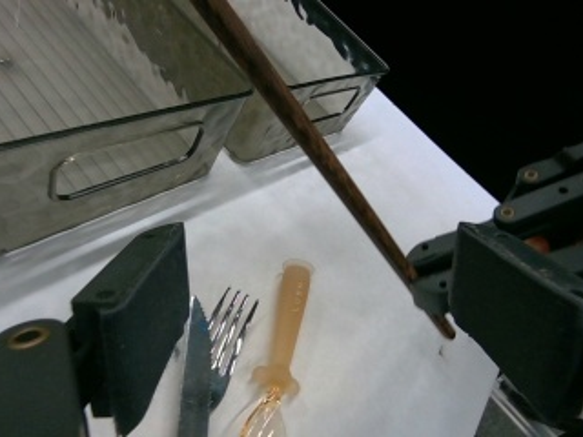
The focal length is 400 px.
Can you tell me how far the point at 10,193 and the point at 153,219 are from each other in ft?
0.29

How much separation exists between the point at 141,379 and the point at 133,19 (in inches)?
10.97

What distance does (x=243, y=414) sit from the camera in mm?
197

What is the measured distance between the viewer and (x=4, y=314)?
0.571 ft

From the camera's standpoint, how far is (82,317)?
6.7 centimetres

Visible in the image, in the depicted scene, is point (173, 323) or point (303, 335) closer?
point (173, 323)

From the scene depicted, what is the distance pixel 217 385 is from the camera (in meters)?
0.20

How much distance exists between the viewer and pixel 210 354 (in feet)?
0.66

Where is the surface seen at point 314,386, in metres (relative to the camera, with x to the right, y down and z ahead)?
(0.013, 0.096, 0.224)

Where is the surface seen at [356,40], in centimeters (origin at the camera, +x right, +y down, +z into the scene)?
(6.1, -16.7, 37.1)

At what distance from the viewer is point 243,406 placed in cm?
19.9

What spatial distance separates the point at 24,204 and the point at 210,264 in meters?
0.10

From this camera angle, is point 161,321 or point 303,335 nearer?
point 161,321

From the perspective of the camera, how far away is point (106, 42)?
30.5 centimetres

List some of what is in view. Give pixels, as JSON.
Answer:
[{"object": "stick", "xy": [305, 128]}]

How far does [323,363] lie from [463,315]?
0.16 meters

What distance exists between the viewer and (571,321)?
0.07m

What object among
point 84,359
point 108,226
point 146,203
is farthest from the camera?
point 146,203
